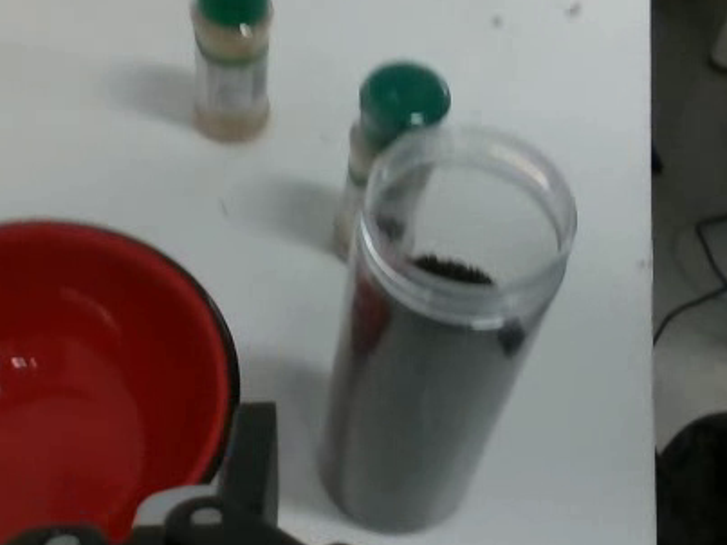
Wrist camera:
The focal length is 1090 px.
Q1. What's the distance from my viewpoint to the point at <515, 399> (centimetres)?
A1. 48.4 cm

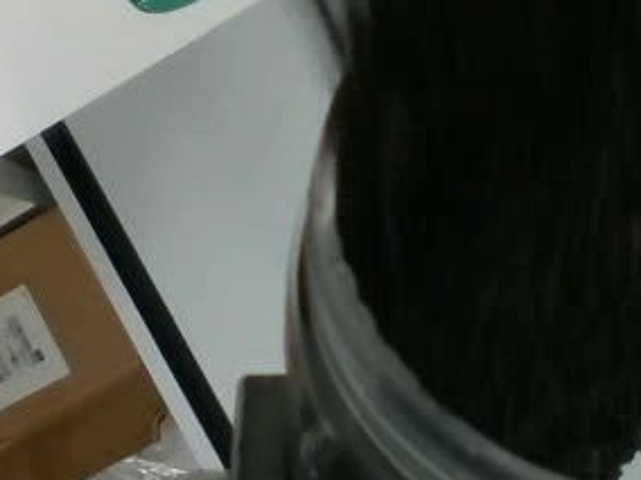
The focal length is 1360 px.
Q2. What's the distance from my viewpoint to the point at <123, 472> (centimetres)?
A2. 128.4 cm

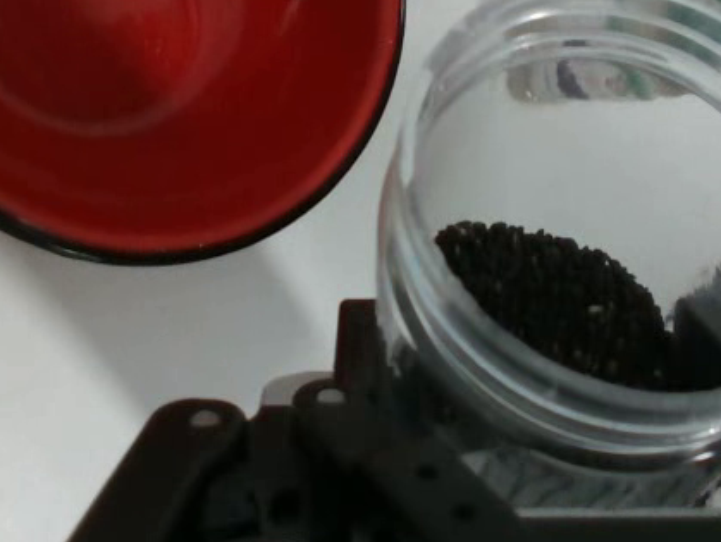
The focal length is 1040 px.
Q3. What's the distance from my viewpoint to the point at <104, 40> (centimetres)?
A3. 31.5 cm

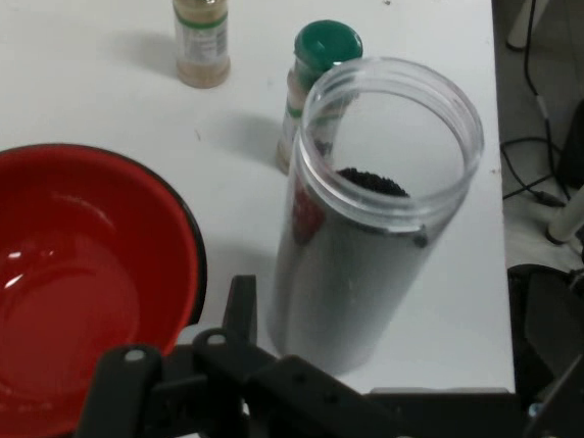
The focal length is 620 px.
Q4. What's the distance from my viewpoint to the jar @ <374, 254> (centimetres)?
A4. 21.9 cm

